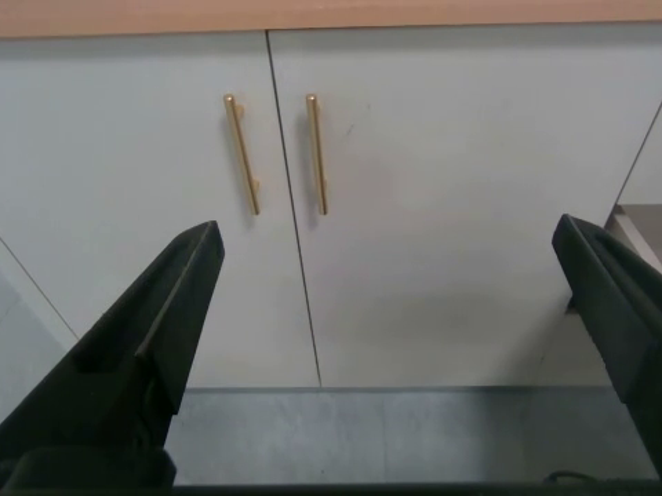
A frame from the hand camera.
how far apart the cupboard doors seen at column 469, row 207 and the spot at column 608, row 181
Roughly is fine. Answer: roughly 16cm
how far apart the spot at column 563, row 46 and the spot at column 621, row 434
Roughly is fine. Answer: roughly 77cm
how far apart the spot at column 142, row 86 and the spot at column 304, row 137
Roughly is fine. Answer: roughly 16cm
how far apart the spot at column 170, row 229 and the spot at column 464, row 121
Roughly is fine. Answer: roughly 37cm
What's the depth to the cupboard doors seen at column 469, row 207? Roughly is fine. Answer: roughly 52cm
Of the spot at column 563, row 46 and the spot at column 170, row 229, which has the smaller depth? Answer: the spot at column 563, row 46
